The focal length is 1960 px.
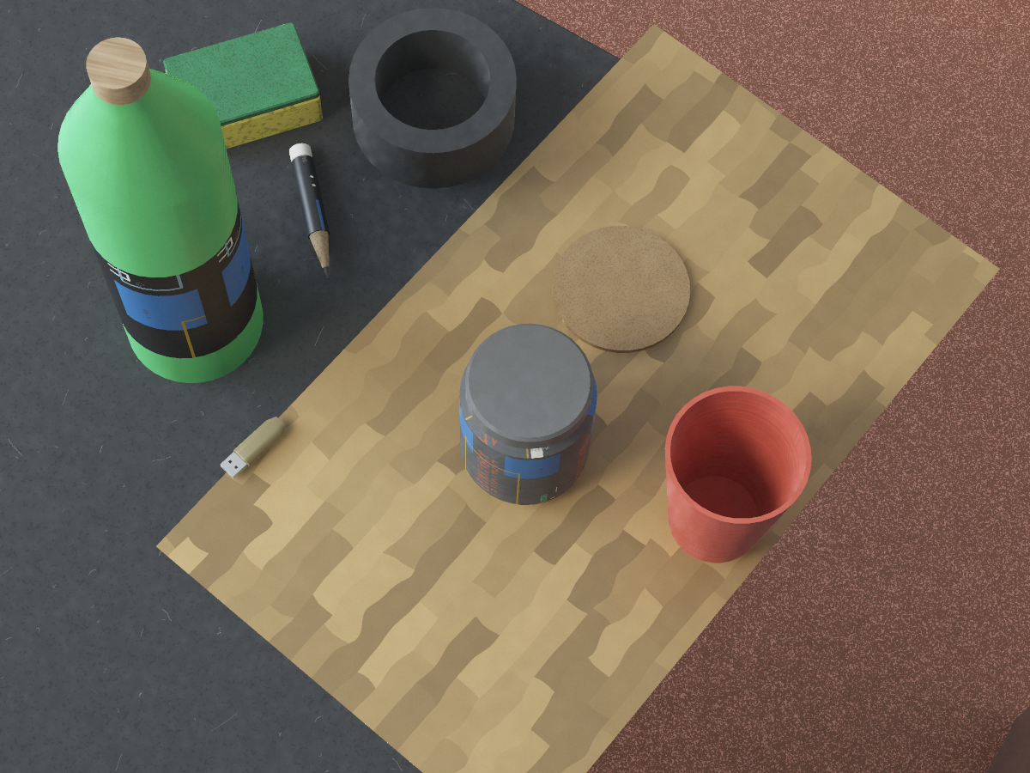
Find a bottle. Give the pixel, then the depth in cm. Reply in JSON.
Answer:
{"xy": [162, 215], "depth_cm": 104.5}

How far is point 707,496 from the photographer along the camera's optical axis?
4.024 ft

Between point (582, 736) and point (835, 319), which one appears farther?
point (835, 319)

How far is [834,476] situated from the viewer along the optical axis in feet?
6.828

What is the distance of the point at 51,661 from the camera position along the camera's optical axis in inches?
46.52

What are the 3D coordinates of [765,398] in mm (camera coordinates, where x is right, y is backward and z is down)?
(145, -1135, 7)

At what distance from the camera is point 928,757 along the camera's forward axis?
6.456 feet

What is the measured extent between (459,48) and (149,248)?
32.6 centimetres

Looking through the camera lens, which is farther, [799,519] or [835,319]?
[799,519]

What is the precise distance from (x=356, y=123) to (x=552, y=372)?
25.9cm

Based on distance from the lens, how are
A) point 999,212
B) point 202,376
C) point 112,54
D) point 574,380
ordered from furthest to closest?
point 999,212 > point 202,376 > point 574,380 > point 112,54

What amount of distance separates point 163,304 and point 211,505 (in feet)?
0.477

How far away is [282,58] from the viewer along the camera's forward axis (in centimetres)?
130.4

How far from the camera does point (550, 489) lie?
1.203 metres

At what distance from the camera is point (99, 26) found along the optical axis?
1.354 m

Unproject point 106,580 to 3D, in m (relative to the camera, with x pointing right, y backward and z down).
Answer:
(-0.250, -1.202, 0.119)

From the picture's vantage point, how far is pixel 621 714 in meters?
1.176

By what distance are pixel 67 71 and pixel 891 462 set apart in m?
1.072
